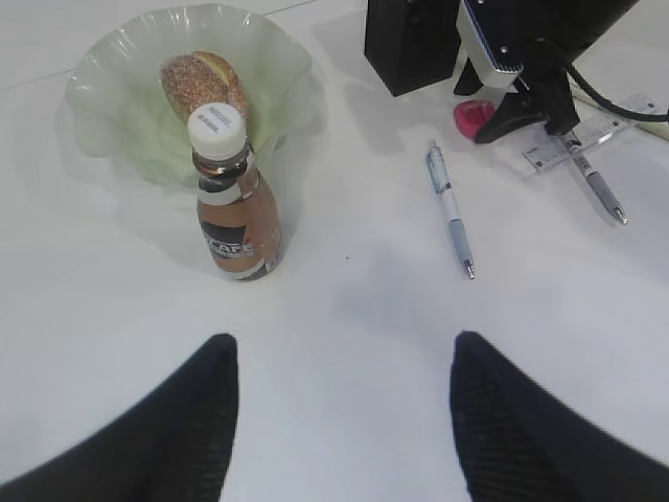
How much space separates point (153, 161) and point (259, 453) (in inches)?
10.77

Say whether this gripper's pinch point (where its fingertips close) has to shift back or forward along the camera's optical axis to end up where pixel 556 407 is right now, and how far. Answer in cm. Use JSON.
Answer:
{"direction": "back", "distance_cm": 3.4}

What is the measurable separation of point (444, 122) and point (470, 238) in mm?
135

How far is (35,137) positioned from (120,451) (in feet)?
1.68

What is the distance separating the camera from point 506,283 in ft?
1.42

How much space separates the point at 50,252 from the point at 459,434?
421 mm

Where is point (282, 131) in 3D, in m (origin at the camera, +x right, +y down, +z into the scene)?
(-0.047, -0.092, 0.461)

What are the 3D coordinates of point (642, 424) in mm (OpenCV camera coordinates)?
(224, 139, 378)

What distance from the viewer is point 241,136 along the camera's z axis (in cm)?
30.3

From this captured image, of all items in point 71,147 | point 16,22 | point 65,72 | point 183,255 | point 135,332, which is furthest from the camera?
point 16,22

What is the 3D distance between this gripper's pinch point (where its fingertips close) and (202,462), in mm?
39

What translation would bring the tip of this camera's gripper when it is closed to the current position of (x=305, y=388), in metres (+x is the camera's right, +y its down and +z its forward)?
(-0.025, 0.084, 0.264)

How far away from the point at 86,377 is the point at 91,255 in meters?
0.10

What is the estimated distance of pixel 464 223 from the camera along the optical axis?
46.1 cm

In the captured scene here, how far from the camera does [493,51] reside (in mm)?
374

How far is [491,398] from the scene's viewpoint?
0.302 ft

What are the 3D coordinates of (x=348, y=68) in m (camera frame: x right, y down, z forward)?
(0.014, -0.178, 0.556)

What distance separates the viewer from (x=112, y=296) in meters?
0.42

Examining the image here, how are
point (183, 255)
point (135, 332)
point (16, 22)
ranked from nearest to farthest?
point (135, 332), point (183, 255), point (16, 22)

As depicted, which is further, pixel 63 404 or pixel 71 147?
pixel 71 147

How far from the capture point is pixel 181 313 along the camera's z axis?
411 mm

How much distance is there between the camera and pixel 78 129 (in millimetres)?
439

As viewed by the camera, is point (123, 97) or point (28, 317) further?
point (123, 97)

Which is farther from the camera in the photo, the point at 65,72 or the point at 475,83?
the point at 65,72

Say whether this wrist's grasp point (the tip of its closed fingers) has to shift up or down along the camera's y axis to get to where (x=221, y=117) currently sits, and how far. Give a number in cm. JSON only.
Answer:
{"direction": "up", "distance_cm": 9.9}

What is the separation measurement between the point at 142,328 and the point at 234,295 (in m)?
0.07

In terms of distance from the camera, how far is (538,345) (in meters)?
0.41
